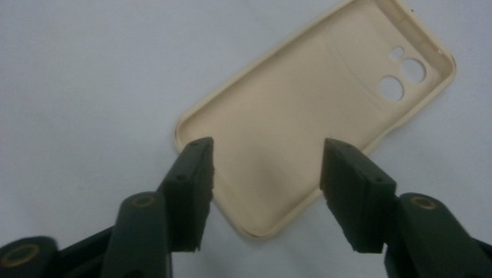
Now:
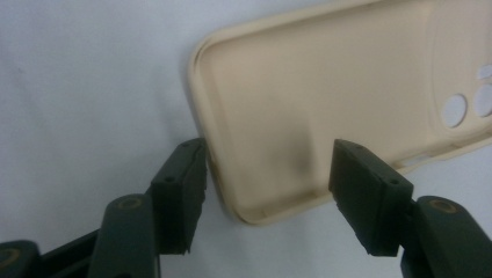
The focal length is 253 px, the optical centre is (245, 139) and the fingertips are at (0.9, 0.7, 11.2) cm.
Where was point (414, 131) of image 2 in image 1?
[366, 116]
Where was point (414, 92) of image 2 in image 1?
[346, 90]
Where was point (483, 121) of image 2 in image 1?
[422, 85]
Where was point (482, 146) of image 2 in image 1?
[428, 102]
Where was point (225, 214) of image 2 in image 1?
[234, 231]
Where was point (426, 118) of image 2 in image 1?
[370, 103]
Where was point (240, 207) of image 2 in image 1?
[245, 224]
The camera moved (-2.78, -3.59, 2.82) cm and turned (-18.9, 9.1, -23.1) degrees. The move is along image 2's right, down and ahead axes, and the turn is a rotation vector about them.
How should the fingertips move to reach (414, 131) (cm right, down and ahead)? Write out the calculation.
In image 1: (366, 116)
Lens distortion: small
Without the rotation = (366, 116) rotated by (18.9, -9.1, 23.1) degrees = (341, 76)
Parallax in x = 341 - 414 = -73 px
Pixels from centre = 341 - 245 = 96 px
Depth = (focal length × move right - pixels from centre × move ahead) / parallax = (253 × (-2.78) - 96 × 2.82) / (-73) = (-703.34 - 270.72) / (-73) = -974.06 / (-73) = 13.3 cm
Right of the camera = (x - centre x) × depth / focal length = (414 - 245) × 13.3 / 253 = 8.9 cm
Down from the camera = (y - centre y) × depth / focal length = (131 - 139) × 13.3 / 253 = -0.4 cm
Offset = (right, down, depth) - fingertips = (8.9, -0.4, 13.3) - (0.9, 0.7, 11.2) = (8.0, -1.1, 2.1) cm
Between the fingers? no
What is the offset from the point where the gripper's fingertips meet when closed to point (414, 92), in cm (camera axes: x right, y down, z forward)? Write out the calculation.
In image 1: (346, 90)
Lens distortion: small
Without the rotation = (346, 90) rotated by (18.9, -9.1, 23.1) degrees = (338, 42)
Parallax in x = 338 - 414 = -76 px
Pixels from centre = 338 - 245 = 93 px
Depth = (focal length × move right - pixels from centre × move ahead) / parallax = (253 × (-2.78) - 93 × 2.82) / (-76) = (-703.34 - 262.26) / (-76) = -965.6 / (-76) = 12.7 cm
Right of the camera = (x - centre x) × depth / focal length = (414 - 245) × 12.7 / 253 = 8.5 cm
Down from the camera = (y - centre y) × depth / focal length = (92 - 139) × 12.7 / 253 = -2.4 cm
Offset = (right, down, depth) - fingertips = (8.5, -2.4, 12.7) - (0.9, 0.7, 11.2) = (7.6, -3.1, 1.5) cm
Between the fingers? no
